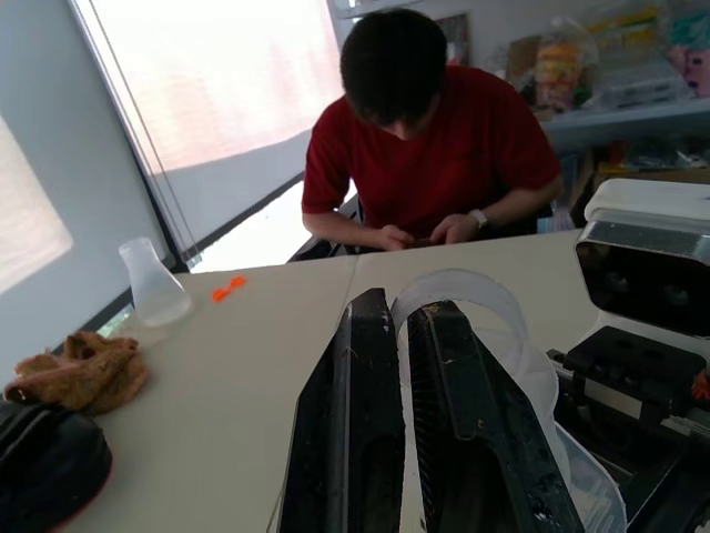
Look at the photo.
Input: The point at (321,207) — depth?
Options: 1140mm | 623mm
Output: 1140mm
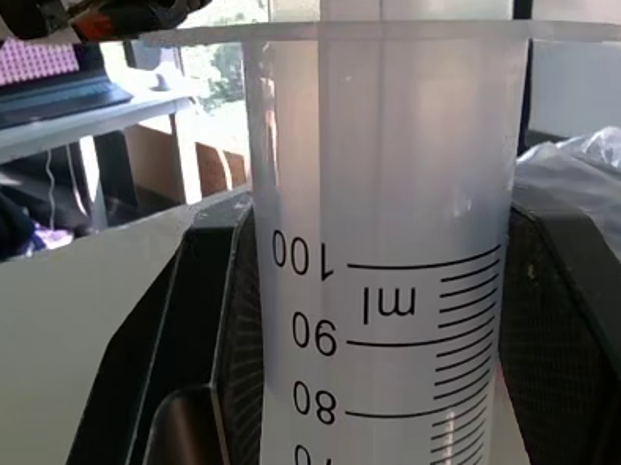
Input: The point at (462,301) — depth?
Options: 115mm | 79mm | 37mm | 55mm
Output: 79mm
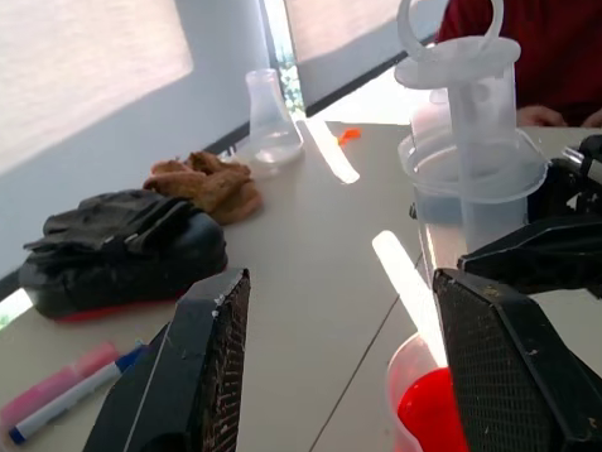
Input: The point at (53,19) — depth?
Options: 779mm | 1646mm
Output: 779mm
